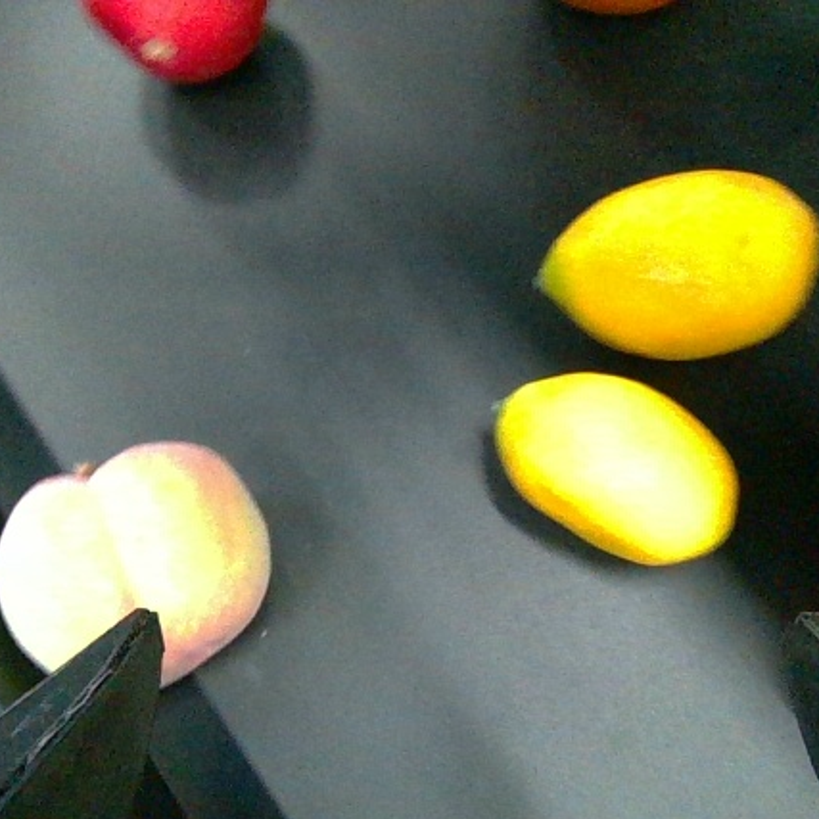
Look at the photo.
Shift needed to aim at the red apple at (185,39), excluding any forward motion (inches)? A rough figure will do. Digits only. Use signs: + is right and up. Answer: [-4, 3]
